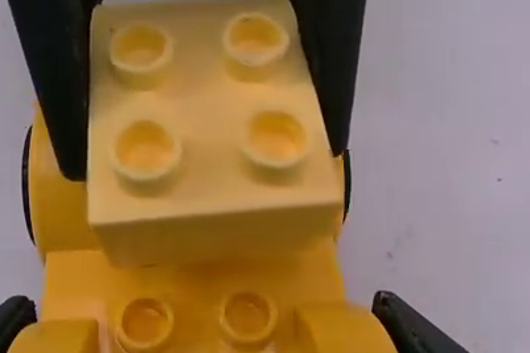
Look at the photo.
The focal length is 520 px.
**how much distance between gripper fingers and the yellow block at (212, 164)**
4.0 cm

